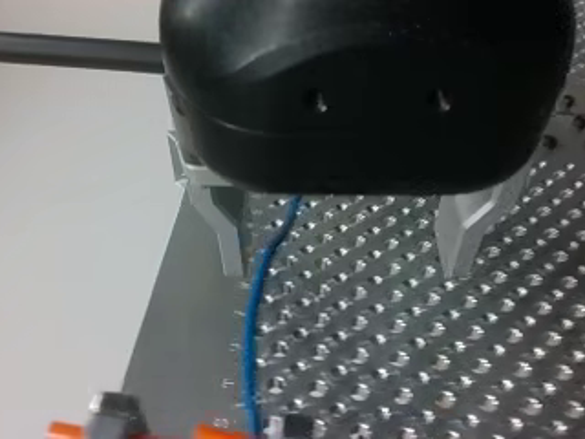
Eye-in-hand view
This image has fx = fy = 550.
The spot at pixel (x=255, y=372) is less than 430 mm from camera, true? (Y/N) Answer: Y
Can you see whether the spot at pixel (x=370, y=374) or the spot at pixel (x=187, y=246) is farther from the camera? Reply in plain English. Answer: Between the spot at pixel (x=370, y=374) and the spot at pixel (x=187, y=246), the more distant from the lens is the spot at pixel (x=187, y=246).
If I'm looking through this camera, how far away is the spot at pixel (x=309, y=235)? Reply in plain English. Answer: Along the camera's viewing axis, the spot at pixel (x=309, y=235) is 339 mm out.
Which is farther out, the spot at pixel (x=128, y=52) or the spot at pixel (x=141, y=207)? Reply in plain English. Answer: Of the spot at pixel (x=128, y=52) and the spot at pixel (x=141, y=207), the one with the larger depth is the spot at pixel (x=128, y=52).
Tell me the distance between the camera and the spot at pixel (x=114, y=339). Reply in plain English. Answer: The photo places the spot at pixel (x=114, y=339) at a depth of 288 mm.
